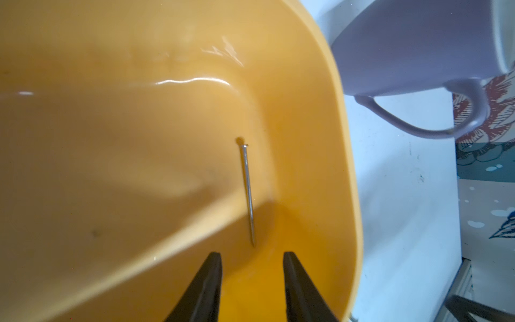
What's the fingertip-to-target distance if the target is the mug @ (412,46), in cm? ~16.3cm
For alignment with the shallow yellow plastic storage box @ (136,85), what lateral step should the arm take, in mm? 63mm left
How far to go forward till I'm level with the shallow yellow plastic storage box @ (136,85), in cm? ~4.0cm
